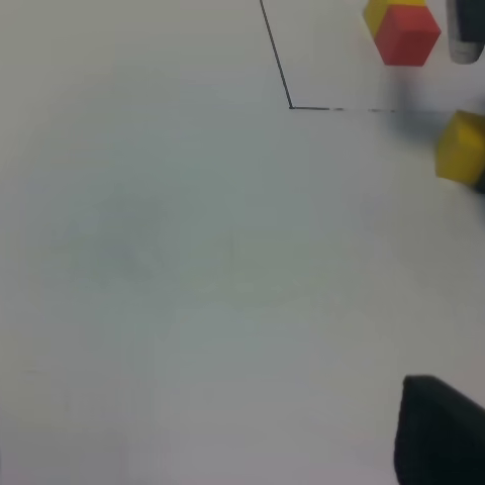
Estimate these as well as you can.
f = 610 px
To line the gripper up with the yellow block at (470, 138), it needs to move 0.222 meters to the right.
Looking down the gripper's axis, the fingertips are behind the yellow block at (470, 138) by 0.375 meters.
